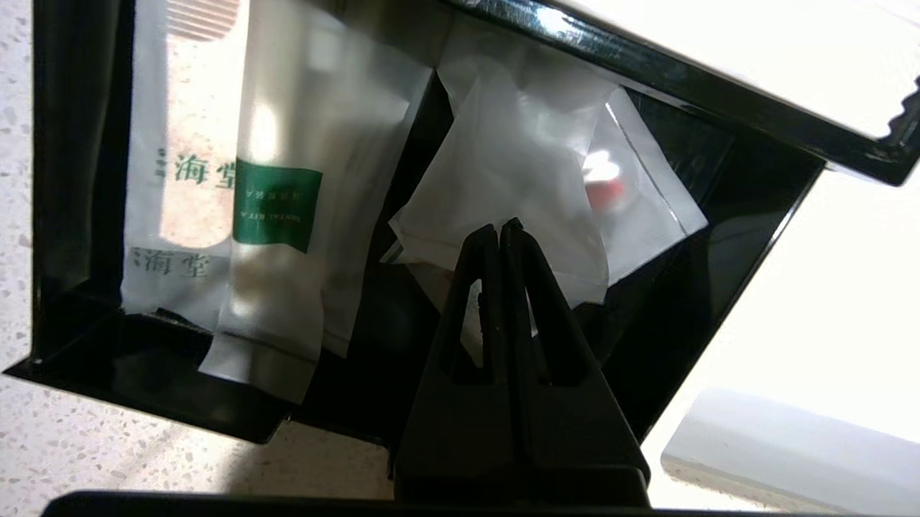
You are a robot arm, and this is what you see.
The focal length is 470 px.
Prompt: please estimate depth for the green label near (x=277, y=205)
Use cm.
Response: 15.0 cm

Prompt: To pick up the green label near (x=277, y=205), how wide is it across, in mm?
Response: 25 mm

